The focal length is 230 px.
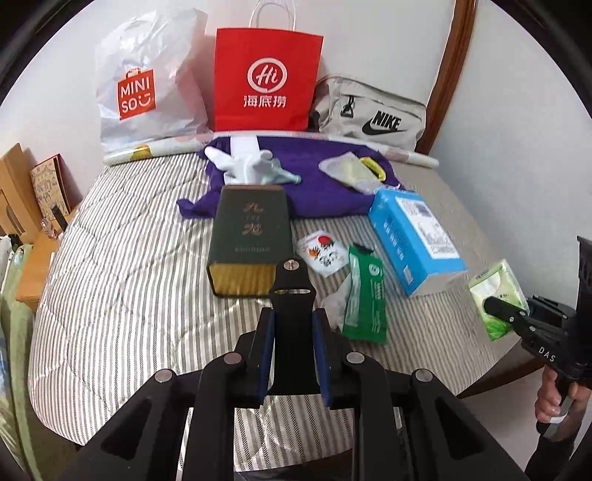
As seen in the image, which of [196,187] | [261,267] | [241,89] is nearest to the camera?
[261,267]

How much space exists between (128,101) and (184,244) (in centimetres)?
33.7

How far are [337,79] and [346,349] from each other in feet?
1.93

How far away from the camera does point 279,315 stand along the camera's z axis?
0.12 metres

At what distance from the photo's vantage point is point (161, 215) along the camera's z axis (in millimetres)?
294

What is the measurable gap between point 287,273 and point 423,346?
0.21 metres

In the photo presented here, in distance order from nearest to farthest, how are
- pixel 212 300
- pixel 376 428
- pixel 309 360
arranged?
pixel 376 428, pixel 309 360, pixel 212 300

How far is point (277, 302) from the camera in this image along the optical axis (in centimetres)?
12.5

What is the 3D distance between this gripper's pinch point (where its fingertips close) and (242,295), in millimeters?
115

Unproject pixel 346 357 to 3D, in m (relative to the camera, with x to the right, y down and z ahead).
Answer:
(0.021, 0.039, 0.080)

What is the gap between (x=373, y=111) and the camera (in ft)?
1.51

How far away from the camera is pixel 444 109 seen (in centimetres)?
54.7

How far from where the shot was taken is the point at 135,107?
28.9 cm

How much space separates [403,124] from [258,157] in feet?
1.47

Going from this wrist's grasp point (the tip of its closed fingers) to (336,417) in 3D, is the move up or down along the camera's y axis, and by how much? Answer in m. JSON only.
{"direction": "down", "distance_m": 0.116}

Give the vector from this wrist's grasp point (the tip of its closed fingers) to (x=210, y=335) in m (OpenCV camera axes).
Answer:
(-0.081, 0.043, 0.075)

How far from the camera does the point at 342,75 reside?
0.42 m

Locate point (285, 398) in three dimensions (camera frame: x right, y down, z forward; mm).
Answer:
(-7, 130, 180)

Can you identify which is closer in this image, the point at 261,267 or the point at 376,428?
the point at 376,428

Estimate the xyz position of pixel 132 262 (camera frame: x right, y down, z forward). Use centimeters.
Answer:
(-20.4, 0.7, 23.9)

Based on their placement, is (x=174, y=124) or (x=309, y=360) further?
(x=174, y=124)

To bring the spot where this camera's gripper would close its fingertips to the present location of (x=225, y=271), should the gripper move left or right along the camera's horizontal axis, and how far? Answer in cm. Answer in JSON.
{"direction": "left", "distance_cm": 5.9}

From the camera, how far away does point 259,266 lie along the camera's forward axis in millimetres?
196

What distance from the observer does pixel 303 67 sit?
370mm

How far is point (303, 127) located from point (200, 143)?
256 millimetres

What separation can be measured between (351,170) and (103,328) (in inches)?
17.49

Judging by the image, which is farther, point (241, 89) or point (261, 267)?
point (241, 89)
